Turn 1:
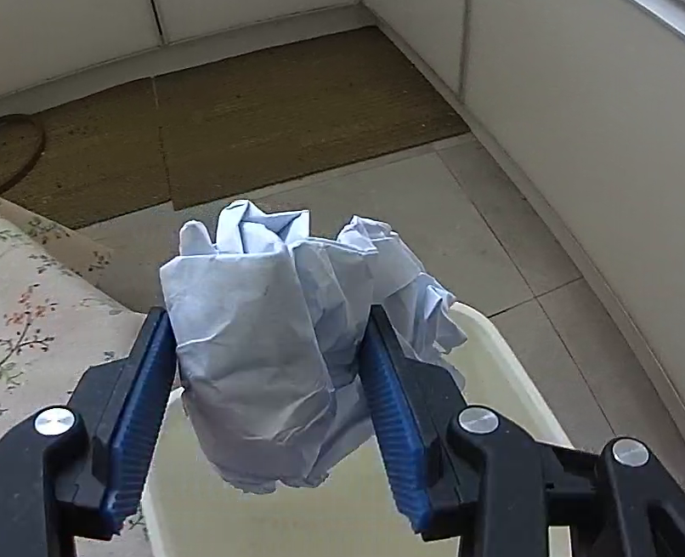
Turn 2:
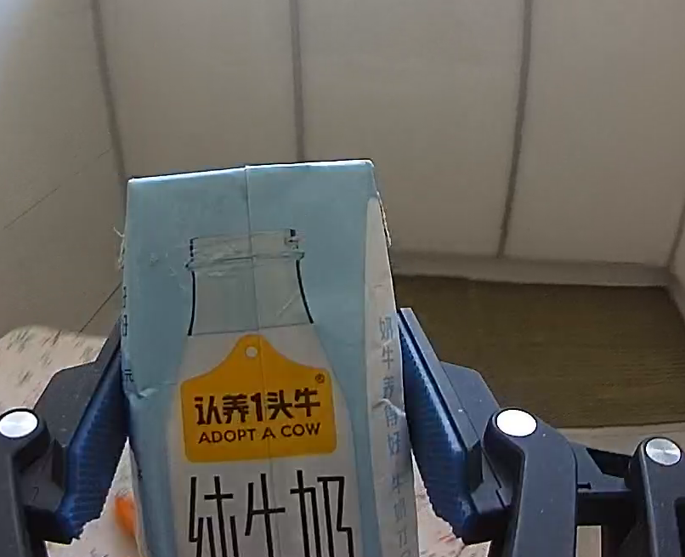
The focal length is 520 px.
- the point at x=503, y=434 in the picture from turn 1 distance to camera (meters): 0.08
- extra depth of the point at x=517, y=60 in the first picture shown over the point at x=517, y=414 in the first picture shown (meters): 0.26
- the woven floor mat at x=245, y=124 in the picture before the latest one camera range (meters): 0.84
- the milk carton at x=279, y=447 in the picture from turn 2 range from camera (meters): 0.09
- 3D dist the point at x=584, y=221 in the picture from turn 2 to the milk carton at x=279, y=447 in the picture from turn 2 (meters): 1.01
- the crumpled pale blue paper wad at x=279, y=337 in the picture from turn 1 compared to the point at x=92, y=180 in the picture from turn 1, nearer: crumpled pale blue paper wad at x=279, y=337 in the picture from turn 1
